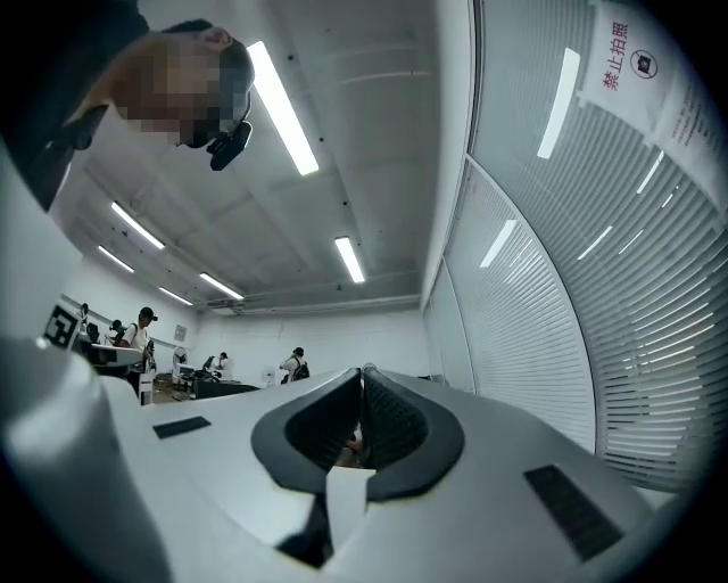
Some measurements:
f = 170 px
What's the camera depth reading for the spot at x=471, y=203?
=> about 1.02 m
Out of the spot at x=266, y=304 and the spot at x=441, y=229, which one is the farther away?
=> the spot at x=266, y=304
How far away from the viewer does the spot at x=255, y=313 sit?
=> about 4.40 m
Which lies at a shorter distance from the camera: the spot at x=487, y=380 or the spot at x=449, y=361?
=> the spot at x=487, y=380
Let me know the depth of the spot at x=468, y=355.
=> about 1.32 m
